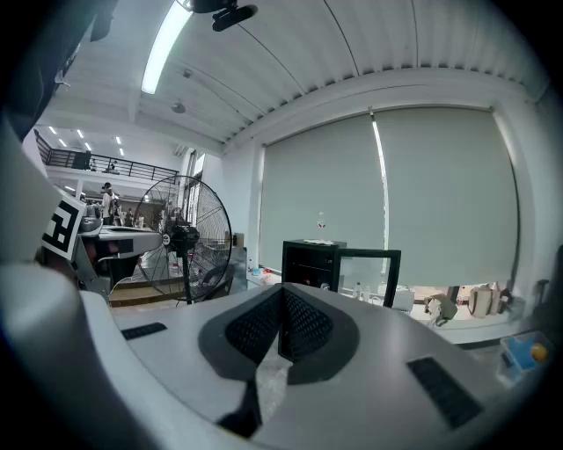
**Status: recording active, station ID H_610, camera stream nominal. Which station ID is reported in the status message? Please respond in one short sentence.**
The reported station ID is H_610.

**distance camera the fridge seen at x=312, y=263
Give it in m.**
Roughly 0.90 metres.

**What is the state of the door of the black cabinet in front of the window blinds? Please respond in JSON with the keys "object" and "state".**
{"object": "black cabinet door", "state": "open"}

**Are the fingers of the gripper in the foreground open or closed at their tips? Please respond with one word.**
Closed

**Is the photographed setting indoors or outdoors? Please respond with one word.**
Indoors

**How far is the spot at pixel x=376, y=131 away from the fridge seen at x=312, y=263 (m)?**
roughly 1.58 metres

